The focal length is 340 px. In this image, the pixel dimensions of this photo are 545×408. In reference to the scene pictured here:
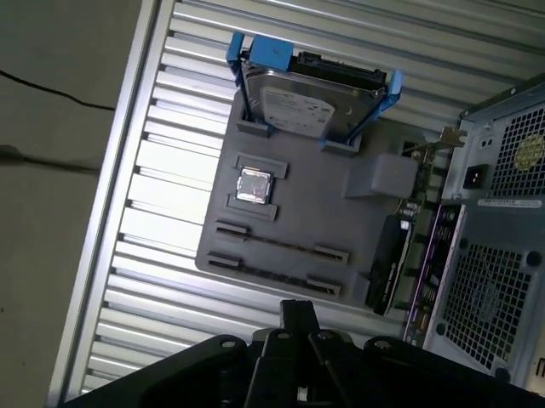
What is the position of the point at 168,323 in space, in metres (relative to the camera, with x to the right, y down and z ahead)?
(-0.119, 0.132, 0.380)

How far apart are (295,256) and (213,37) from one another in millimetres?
263

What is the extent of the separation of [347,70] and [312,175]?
0.157 m

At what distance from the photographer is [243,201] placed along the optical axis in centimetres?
36.2

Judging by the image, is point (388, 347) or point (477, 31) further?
point (477, 31)

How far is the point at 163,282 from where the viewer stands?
1.245 ft

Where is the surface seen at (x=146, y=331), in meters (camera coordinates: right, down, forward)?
(-0.143, 0.142, 0.380)

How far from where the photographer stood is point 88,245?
377 millimetres

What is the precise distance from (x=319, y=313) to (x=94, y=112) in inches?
44.55

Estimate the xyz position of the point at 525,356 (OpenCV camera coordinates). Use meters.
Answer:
(0.160, 0.095, 0.211)

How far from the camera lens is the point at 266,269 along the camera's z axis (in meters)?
0.370

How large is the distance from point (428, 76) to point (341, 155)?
137 mm

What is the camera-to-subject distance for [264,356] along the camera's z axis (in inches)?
3.85

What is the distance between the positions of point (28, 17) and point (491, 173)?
1.508 m

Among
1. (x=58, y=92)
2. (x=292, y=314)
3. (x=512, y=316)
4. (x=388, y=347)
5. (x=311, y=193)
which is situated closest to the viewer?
(x=388, y=347)

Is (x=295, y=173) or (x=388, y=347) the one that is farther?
(x=295, y=173)

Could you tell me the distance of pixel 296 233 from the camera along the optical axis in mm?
370

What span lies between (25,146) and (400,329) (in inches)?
52.76

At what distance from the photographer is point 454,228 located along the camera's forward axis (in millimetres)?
326

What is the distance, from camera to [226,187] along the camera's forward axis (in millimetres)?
368

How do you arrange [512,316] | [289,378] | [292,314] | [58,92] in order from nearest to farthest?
[289,378]
[292,314]
[512,316]
[58,92]

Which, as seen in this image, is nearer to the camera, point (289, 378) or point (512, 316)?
point (289, 378)

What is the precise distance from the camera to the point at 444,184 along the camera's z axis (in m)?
0.376
